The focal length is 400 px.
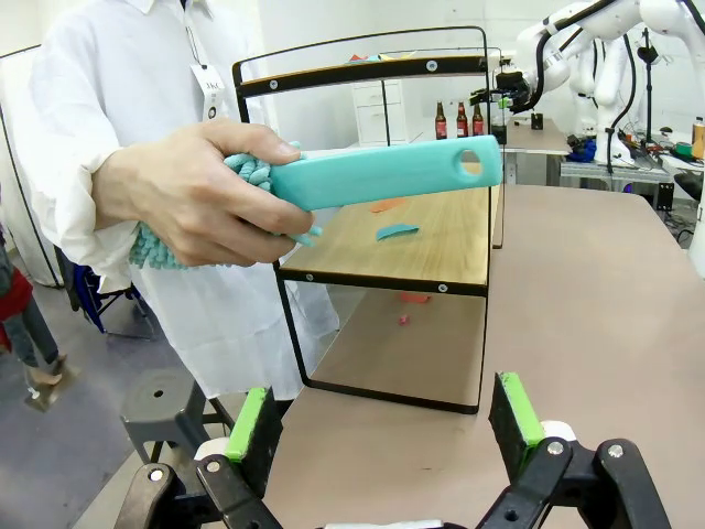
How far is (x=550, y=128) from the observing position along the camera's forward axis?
2.29 m

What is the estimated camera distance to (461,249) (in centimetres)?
37.9

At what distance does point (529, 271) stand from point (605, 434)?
0.34 m

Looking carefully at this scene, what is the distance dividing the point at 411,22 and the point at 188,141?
11.082 feet

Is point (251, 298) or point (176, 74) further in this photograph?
point (251, 298)

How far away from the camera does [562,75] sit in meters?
0.90

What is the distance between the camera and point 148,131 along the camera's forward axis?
46.2 centimetres

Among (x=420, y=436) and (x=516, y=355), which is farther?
(x=516, y=355)

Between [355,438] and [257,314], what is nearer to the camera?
[355,438]

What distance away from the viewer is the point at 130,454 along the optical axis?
1340mm

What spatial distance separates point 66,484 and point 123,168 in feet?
5.60

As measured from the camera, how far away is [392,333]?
0.54 m

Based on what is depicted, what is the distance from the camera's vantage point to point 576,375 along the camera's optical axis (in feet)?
1.36

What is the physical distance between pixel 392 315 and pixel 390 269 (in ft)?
0.75

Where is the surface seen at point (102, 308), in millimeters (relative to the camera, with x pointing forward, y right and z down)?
(2169, -1608, 235)

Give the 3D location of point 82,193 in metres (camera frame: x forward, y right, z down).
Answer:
(0.238, -0.199, -0.056)

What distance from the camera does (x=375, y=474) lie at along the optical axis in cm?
34.8
